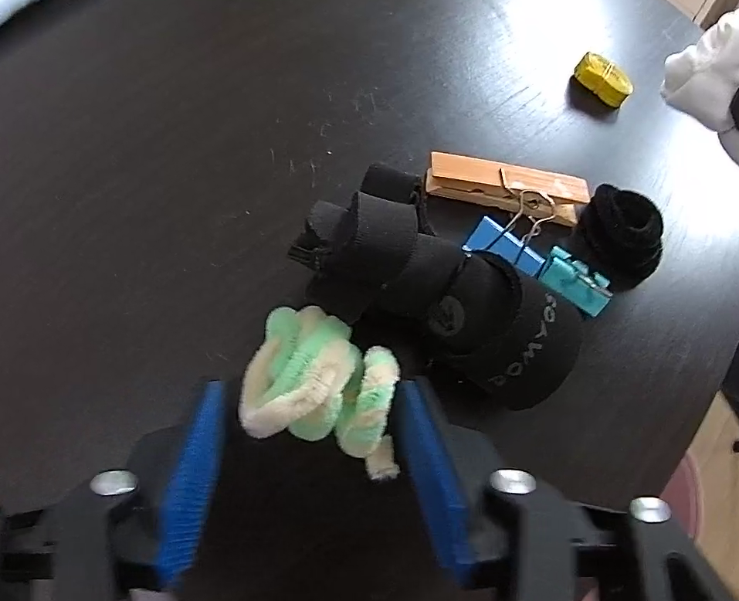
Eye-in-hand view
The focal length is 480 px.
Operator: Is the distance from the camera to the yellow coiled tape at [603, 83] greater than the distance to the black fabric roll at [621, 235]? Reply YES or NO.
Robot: YES
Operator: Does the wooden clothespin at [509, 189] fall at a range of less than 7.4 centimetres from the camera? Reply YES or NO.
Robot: NO
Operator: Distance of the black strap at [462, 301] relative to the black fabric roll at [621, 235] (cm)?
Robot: About 7.6 centimetres
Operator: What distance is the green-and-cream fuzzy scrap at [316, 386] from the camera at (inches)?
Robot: About 4.2 inches
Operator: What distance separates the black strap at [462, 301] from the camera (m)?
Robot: About 0.125 metres
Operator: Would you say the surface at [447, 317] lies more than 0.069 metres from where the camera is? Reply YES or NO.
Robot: YES
